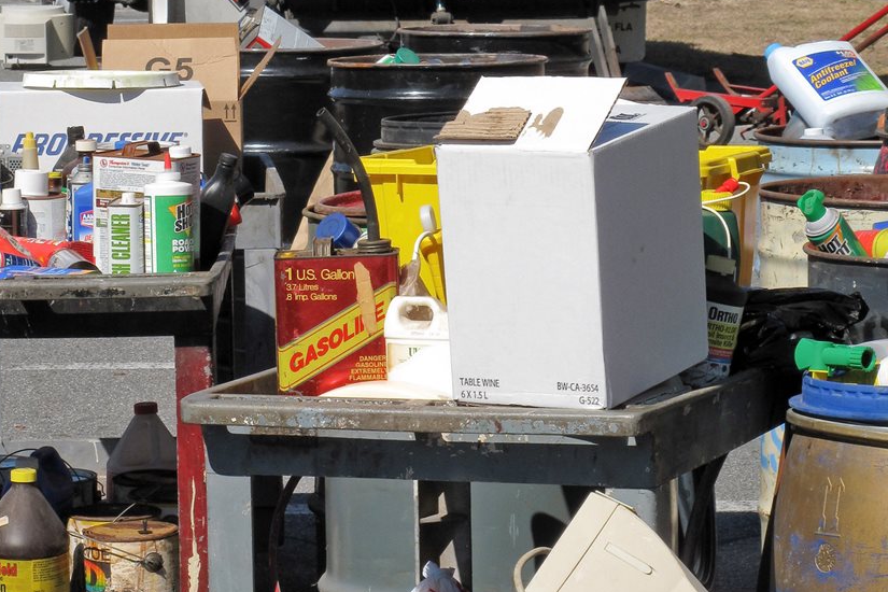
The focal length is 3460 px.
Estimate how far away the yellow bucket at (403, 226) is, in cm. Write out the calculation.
Endpoints: (423, 146), (442, 304)
Real span ≈ 32.2 cm
Span in the image = √((442 − 423)² + (304 − 146)²) = 159 px
Distance = focal length × real span ÷ span in the image = 3460 × 32.2 ÷ 159 = 700.7 cm
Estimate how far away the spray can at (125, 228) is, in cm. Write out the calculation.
Endpoints: (126, 192), (128, 275)
Real span ≈ 17.8 cm
Span in the image = √((128 − 126)² + (275 − 192)²) = 83 px
Distance = focal length × real span ÷ span in the image = 3460 × 17.8 ÷ 83 = 742.0 cm
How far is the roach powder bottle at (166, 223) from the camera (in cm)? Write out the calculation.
Endpoints: (168, 171), (170, 275)
Real span ≈ 22.0 cm
Span in the image = √((170 − 168)² + (275 − 171)²) = 104 px
Distance = focal length × real span ÷ span in the image = 3460 × 22.0 ÷ 104 = 731.9 cm
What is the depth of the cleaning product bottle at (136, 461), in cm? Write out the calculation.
Endpoints: (141, 402), (141, 505)
Real span ≈ 25.9 cm
Span in the image = 505 − 402 = 103 px
Distance = focal length × real span ÷ span in the image = 3460 × 25.9 ÷ 103 = 870.0 cm
